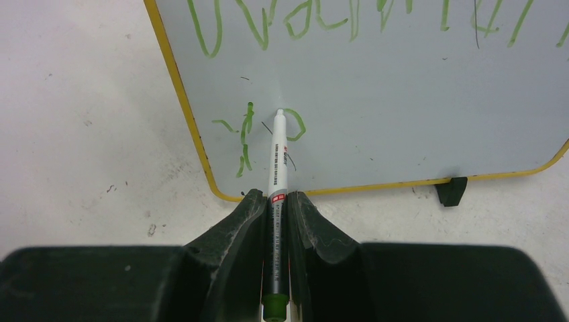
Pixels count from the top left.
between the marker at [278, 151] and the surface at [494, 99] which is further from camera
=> surface at [494, 99]
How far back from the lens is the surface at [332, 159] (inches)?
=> 9.1
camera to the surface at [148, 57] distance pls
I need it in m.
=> 0.343
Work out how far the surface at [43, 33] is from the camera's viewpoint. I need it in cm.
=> 36.0
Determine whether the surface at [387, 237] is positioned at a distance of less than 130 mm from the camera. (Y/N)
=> N
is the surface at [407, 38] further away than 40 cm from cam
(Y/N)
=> N
